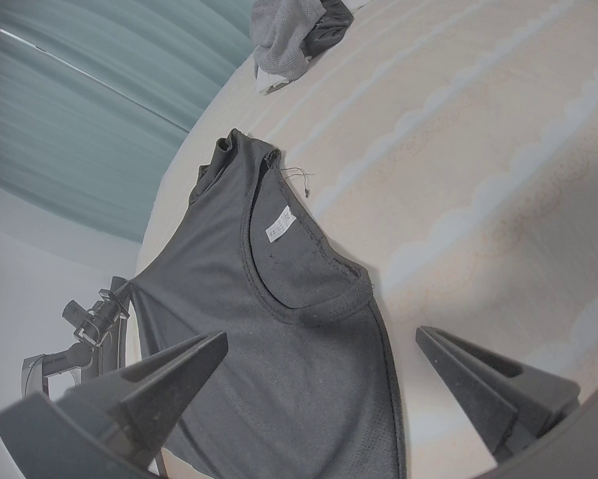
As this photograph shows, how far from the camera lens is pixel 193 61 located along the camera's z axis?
96.6 cm

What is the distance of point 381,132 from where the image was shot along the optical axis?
0.436ft

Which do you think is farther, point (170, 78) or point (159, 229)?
point (170, 78)

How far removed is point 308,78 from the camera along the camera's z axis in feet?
0.792

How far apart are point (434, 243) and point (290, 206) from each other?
0.391ft

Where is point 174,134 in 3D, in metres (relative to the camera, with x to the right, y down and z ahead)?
(-0.957, -0.781, 1.324)

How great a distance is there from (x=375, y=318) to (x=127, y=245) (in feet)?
9.756

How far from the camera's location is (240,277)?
19.3 cm

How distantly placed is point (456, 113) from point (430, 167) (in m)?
0.044

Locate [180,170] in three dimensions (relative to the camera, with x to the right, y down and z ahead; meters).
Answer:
(-0.468, -0.265, 0.725)

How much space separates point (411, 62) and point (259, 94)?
0.329m

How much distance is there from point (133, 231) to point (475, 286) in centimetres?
280.9

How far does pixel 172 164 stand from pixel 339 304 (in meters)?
1.381

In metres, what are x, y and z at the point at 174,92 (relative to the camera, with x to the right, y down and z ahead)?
(-0.868, -0.978, 1.091)

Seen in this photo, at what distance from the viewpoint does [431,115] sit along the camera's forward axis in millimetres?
107

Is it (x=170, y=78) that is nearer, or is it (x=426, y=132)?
(x=426, y=132)

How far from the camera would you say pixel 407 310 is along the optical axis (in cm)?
9.2

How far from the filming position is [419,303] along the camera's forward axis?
0.088 metres

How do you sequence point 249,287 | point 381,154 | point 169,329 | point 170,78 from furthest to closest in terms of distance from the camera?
1. point 170,78
2. point 169,329
3. point 249,287
4. point 381,154

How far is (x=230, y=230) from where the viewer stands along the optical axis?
0.763ft

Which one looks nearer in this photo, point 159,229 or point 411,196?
point 411,196

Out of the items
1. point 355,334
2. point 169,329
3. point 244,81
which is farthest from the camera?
point 244,81

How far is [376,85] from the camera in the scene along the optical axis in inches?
5.88
